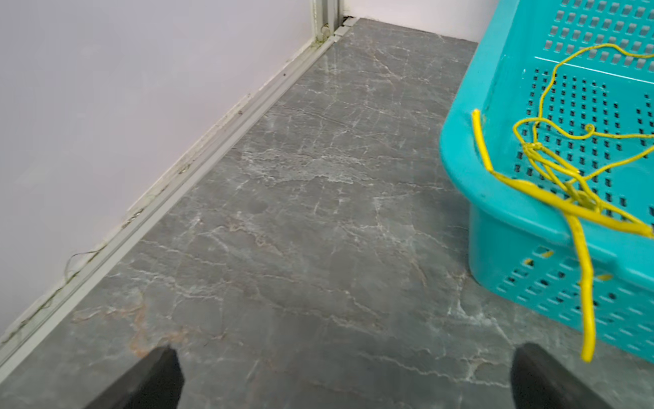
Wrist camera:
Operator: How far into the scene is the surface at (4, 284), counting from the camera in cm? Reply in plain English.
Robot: It's 23.3 centimeters away.
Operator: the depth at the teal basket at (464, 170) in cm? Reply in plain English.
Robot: Somewhere near 12.2 centimeters.
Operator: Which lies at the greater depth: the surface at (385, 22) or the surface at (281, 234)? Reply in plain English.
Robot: The more distant is the surface at (385, 22).
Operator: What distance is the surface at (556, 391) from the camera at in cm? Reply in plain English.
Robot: I'd say 7.4 centimeters.
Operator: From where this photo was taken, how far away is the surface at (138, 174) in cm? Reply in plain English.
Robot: 29.6 centimeters.
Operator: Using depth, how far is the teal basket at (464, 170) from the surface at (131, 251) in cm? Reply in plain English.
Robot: I'd say 21.6 centimeters.
